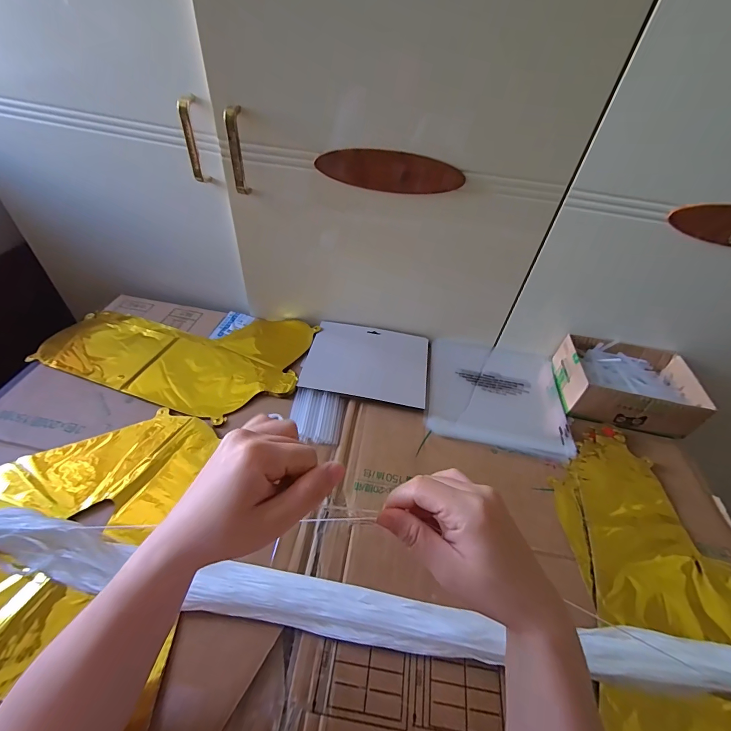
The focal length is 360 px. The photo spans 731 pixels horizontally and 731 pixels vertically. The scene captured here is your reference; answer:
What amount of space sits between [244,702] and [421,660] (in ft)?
0.53

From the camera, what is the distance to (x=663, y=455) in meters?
0.52

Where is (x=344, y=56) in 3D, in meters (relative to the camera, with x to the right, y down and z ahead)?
(-0.035, -0.505, 0.584)

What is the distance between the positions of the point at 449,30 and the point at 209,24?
1.316 ft

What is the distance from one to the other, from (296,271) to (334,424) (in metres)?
0.29

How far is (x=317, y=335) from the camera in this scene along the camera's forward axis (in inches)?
24.68

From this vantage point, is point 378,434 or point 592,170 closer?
point 378,434

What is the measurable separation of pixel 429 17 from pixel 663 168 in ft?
1.46

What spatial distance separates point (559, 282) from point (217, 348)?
0.61m

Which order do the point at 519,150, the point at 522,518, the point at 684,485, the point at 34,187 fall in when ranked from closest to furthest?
the point at 522,518
the point at 684,485
the point at 519,150
the point at 34,187

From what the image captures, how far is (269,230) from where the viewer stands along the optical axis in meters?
0.58

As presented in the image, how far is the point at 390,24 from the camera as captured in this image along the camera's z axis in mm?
580

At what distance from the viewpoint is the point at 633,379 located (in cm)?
56.9

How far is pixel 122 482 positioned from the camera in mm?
421

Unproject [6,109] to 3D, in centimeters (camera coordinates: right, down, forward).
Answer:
(-67.3, -48.1, 67.0)

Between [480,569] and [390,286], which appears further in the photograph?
[390,286]

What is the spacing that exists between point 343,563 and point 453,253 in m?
0.57

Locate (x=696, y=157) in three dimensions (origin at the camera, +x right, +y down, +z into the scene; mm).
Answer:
(490, -308, 529)

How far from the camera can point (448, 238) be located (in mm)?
693

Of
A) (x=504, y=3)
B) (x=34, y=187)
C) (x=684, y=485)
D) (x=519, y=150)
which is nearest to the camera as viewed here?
(x=684, y=485)

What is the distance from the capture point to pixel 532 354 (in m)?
0.66

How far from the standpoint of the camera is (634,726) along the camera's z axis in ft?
1.03
